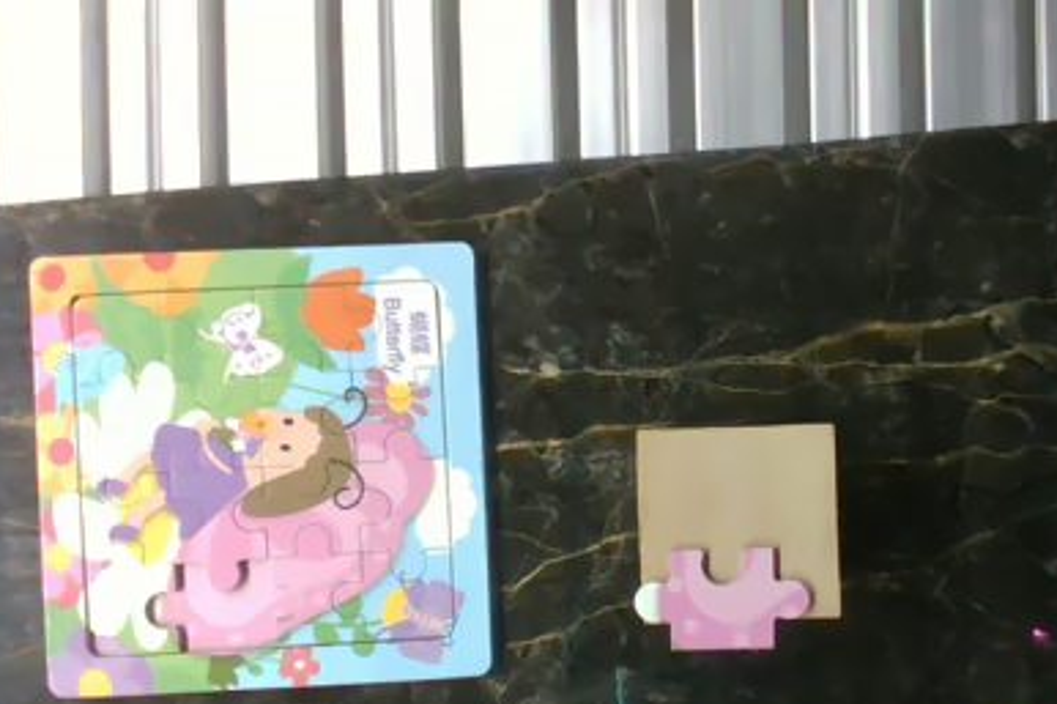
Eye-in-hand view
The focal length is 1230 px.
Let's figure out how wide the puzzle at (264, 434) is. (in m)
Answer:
0.148
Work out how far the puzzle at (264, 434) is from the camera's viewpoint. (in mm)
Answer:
418
